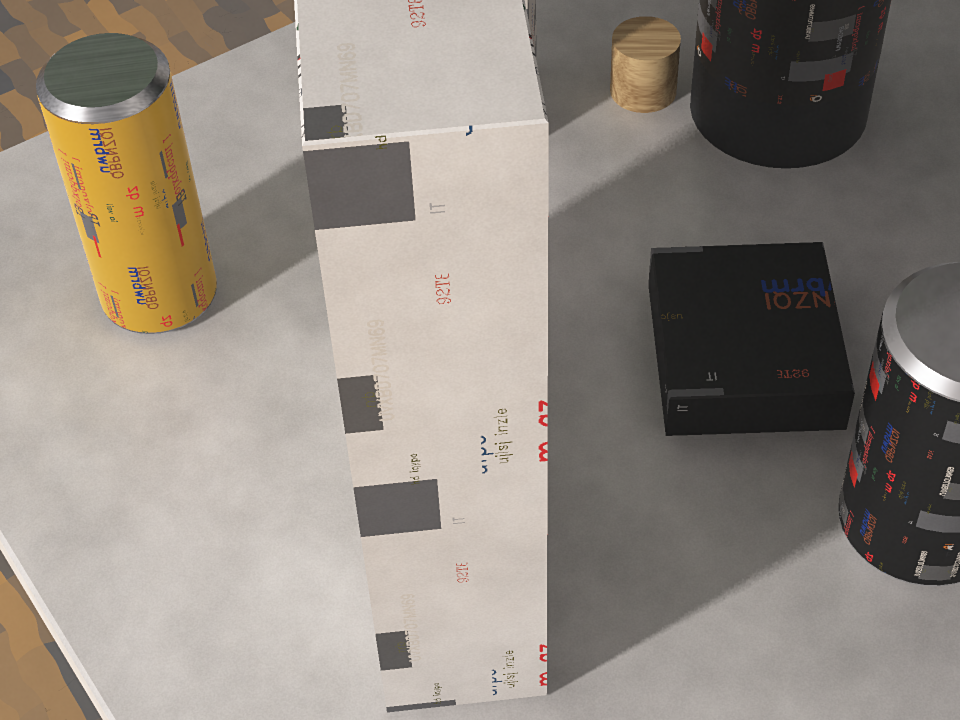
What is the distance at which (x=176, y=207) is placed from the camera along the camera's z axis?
70.1cm

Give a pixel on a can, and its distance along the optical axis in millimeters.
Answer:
[129, 180], 675 millimeters

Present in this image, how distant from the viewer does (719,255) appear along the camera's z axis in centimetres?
73.7

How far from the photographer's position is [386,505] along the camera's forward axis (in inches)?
20.66

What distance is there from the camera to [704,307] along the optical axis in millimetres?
718

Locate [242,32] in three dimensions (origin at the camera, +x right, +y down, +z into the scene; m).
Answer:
(-0.291, -0.401, 2.051)

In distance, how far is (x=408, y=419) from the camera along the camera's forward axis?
0.493 meters

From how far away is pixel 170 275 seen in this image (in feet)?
2.371

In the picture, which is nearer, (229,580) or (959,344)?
(959,344)

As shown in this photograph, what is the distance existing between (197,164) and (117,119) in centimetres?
17.1

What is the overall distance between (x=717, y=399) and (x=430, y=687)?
0.562ft

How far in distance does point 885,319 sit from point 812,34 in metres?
0.204

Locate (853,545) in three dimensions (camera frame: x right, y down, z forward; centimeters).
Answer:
(14.8, 7.3, 66.2)

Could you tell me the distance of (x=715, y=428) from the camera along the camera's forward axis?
703 mm

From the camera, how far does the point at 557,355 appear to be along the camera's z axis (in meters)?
0.737

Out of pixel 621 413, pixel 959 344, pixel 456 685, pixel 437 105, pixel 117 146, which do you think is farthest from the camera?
pixel 621 413

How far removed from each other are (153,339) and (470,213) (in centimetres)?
35.2

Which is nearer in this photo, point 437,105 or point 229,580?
point 437,105
